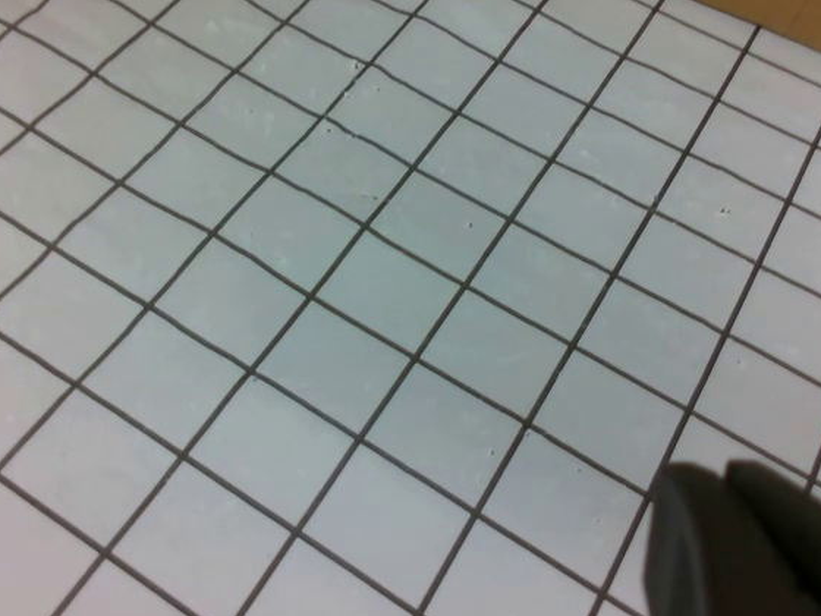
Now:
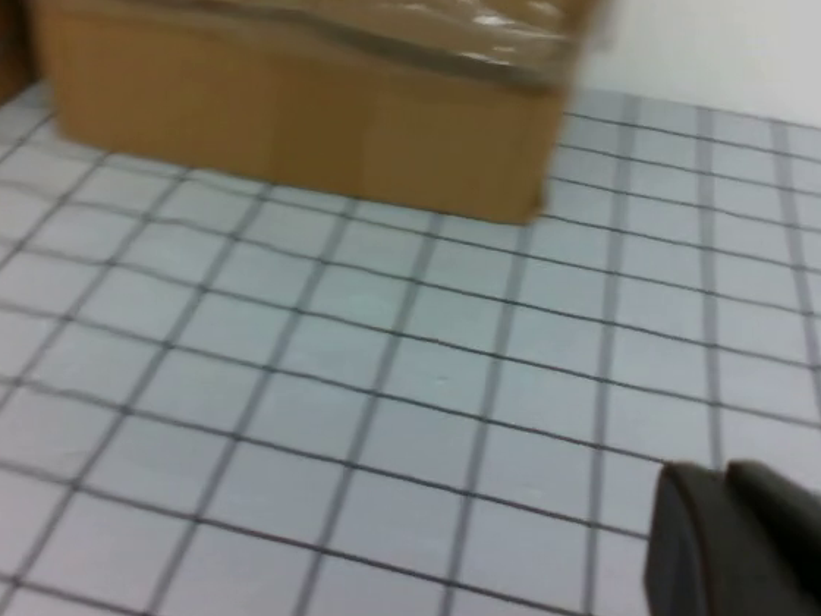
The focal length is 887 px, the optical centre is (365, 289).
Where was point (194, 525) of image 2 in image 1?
[456, 291]
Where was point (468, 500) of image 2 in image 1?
[718, 337]
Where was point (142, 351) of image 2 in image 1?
[432, 114]
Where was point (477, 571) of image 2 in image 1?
[710, 403]
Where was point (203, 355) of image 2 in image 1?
[487, 132]
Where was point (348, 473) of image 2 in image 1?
[605, 281]
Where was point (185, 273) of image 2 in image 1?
[482, 42]
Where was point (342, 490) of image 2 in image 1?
[596, 295]
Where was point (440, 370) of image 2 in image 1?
[720, 201]
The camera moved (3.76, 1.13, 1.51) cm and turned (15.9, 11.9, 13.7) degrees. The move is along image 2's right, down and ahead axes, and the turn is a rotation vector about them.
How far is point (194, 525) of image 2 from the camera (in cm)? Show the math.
Same point in image 1: (456, 291)
Lens distortion: small
Without the rotation = (456, 291) rotated by (-15.9, -11.9, -13.7) degrees = (300, 542)
Shift in x = 300 - 194 = 106 px
Pixels from centre = 300 - 365 = -65 px
Depth = (focal length * move right - pixels from centre * move ahead) / shift = (887 * 3.76 - (-65) * 1.51) / 106 = (3335.12 - (-98.15)) / 106 = 3433.27 / 106 = 32.4 cm
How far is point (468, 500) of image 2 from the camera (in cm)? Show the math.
Same point in image 1: (718, 337)
Lens distortion: small
Without the rotation = (718, 337) rotated by (-15.9, -11.9, -13.7) degrees = (559, 518)
Shift in x = 559 - 468 = 91 px
Pixels from centre = 559 - 365 = 194 px
Depth = (focal length * move right - pixels from centre * move ahead) / shift = (887 * 3.76 - 194 * 1.51) / 91 = (3335.12 - 292.94) / 91 = 3042.18 / 91 = 33.4 cm
